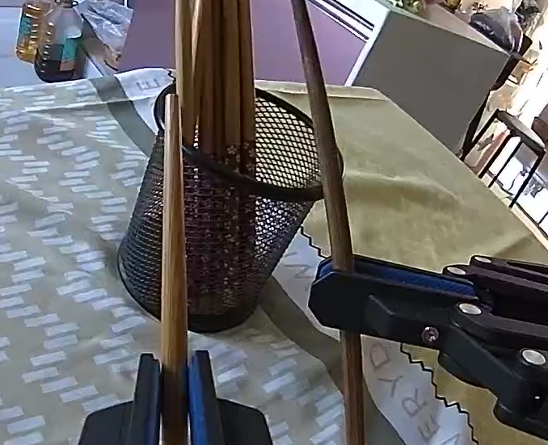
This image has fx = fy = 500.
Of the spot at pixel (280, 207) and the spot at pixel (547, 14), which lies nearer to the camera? The spot at pixel (280, 207).
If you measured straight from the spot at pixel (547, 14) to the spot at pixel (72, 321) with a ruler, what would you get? It's about 756.9 cm.
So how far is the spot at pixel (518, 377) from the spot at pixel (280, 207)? Around 11.5 cm, point to point.
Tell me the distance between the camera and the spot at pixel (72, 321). 21.3 cm or so.
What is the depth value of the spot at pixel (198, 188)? It's about 19.3 cm away.
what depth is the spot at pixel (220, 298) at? Somewhere near 23.2 cm.
